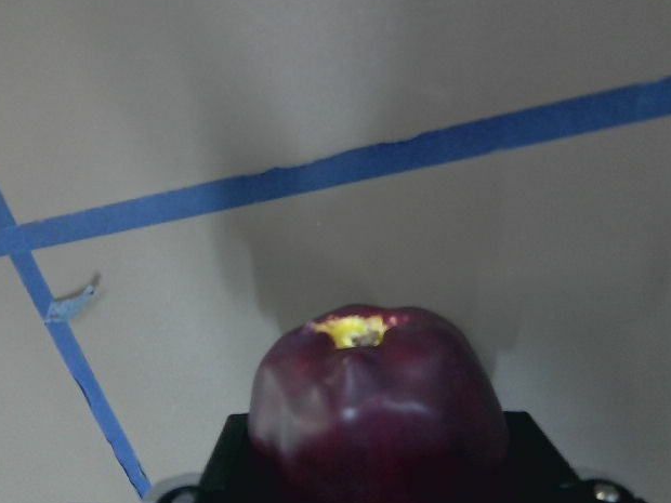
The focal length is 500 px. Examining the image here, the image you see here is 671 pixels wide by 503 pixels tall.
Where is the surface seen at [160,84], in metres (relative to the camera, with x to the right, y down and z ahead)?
(-0.055, -0.053, 0.159)

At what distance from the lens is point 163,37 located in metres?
0.15

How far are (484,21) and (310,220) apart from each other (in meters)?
0.08

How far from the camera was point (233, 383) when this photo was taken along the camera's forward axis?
0.20m

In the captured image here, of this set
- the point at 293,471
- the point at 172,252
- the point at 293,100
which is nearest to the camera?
the point at 293,471

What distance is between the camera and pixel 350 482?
0.401ft

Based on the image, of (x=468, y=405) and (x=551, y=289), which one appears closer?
(x=468, y=405)

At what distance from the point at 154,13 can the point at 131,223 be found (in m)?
0.07

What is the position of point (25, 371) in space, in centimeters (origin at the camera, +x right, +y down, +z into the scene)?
(-12.9, 5.0, 20.9)

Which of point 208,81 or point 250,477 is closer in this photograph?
point 250,477

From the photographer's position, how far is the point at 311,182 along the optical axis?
0.539ft

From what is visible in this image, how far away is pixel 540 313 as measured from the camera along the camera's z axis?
6.88 inches

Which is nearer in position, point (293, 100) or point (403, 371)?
point (403, 371)

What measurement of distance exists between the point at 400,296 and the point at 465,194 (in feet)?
0.14

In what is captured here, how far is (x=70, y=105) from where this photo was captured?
0.16 meters

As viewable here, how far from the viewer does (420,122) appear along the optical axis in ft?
0.50

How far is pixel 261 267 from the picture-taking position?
0.591ft

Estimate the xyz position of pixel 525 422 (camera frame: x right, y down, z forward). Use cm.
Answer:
(5.3, 4.8, 14.0)

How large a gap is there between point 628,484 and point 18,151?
0.865 feet

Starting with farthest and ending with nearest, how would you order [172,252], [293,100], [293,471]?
[172,252], [293,100], [293,471]

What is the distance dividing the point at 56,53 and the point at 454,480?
17.1cm

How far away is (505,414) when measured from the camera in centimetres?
14.8

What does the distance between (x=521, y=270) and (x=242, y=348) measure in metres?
0.11
